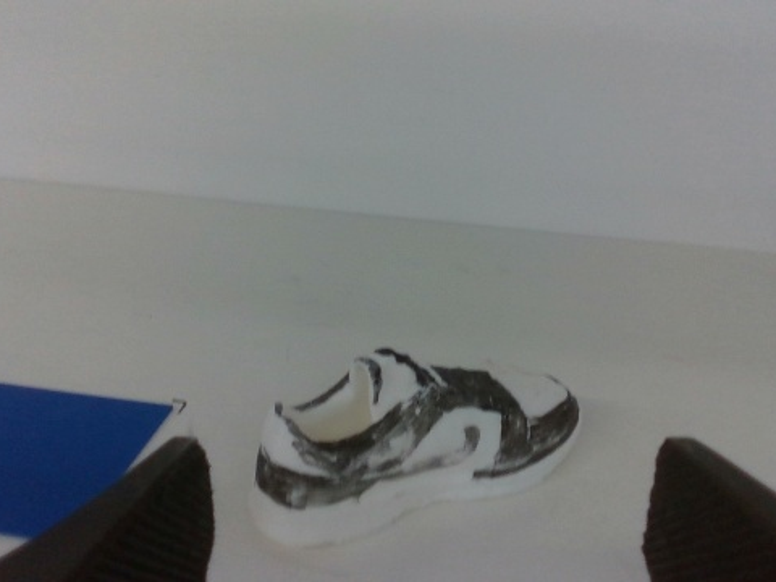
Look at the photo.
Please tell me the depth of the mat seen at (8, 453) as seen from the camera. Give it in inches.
14.4 in
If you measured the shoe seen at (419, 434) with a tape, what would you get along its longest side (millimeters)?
165 mm
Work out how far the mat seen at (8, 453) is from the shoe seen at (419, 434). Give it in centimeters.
20.6 cm
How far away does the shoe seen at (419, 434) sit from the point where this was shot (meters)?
0.333 m
